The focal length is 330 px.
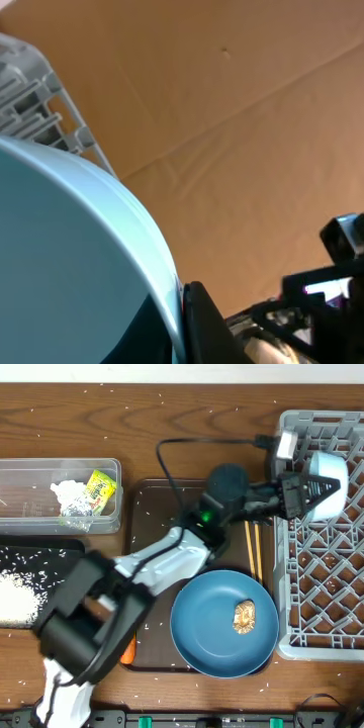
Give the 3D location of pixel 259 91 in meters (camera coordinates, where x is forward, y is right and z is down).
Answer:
(0.633, 0.148, -0.174)

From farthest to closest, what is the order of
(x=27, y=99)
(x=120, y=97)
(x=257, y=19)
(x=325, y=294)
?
(x=120, y=97)
(x=257, y=19)
(x=27, y=99)
(x=325, y=294)

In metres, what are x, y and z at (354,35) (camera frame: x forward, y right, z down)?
(0.598, 0.315, -0.267)

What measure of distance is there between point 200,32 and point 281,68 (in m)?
0.166

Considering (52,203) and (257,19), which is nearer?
(52,203)

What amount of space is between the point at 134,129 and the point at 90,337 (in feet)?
1.891

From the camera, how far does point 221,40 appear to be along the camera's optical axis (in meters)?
0.617

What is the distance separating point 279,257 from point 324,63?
0.402 meters

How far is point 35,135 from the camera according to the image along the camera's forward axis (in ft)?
1.560

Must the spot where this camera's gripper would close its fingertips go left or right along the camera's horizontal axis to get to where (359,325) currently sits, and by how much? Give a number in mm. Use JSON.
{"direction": "right", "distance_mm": 116}

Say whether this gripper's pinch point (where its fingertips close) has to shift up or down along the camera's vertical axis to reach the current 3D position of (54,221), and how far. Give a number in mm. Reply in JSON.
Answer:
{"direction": "up", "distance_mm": 21}

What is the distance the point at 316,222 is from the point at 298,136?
18.7cm

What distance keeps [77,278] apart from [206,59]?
582mm

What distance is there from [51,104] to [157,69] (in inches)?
8.89

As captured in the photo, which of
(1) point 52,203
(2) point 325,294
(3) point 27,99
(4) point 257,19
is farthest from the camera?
(4) point 257,19

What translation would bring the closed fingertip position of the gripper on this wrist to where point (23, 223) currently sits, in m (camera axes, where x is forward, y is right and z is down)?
(0.018, -0.054, -0.019)

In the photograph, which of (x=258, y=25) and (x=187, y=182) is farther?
(x=187, y=182)

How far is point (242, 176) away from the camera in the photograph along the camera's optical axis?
2.223 ft

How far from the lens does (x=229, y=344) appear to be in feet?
0.198

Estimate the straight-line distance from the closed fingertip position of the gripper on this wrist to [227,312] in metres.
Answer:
0.711

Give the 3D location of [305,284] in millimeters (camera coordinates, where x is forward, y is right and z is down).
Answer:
(227, 86, 71)

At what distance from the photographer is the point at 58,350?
12.3cm

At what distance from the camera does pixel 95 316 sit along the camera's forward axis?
4.68 inches

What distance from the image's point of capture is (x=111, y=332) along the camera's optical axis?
118 mm

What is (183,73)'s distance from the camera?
63.6cm

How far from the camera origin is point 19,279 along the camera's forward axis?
4.72 inches
